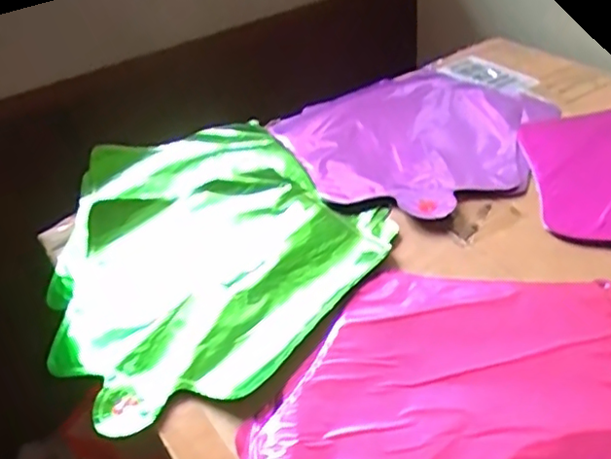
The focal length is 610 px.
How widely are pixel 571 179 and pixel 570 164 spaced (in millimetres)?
25

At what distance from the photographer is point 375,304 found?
16.24 inches

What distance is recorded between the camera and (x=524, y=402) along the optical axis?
34.1cm

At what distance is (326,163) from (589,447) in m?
0.325

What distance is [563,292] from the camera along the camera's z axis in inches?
16.03

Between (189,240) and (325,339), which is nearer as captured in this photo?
(325,339)

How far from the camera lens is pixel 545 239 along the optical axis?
1.499 ft

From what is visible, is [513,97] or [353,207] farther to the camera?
[513,97]

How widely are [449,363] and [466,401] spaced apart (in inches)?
1.07

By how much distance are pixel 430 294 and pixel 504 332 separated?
0.055 meters

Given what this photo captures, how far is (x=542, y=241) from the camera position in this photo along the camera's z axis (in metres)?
0.456

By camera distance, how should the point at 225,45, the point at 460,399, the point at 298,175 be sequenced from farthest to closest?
1. the point at 225,45
2. the point at 298,175
3. the point at 460,399

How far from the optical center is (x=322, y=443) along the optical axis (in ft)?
1.095

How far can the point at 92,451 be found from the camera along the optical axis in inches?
33.47

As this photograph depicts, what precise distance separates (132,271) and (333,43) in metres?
0.946

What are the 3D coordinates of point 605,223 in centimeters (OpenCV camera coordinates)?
(22.6, -0.5, 46.2)

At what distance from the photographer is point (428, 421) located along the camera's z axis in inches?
13.34

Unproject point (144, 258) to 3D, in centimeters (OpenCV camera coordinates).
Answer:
(-12.9, 2.3, 49.3)

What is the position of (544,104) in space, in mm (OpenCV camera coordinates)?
(246, -129, 632)

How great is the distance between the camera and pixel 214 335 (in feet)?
1.330

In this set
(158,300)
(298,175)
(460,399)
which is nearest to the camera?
(460,399)

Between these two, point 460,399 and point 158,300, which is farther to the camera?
point 158,300

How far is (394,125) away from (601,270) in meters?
0.263
